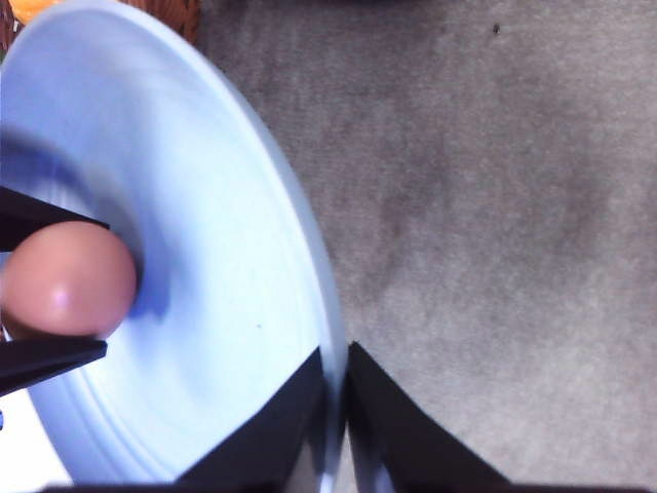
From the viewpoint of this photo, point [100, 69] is 149 millimetres away.
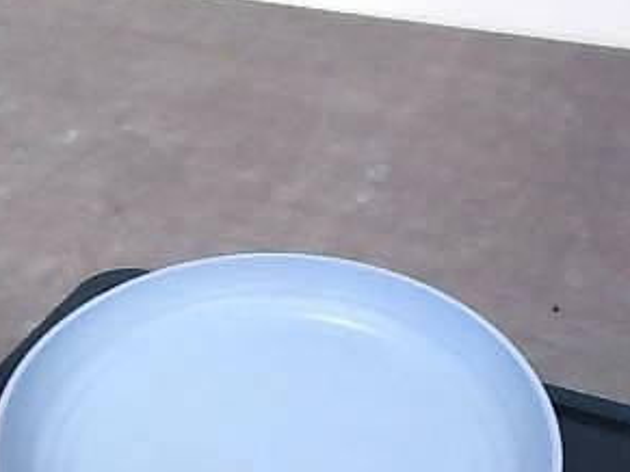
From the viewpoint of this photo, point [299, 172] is 544 millimetres away.
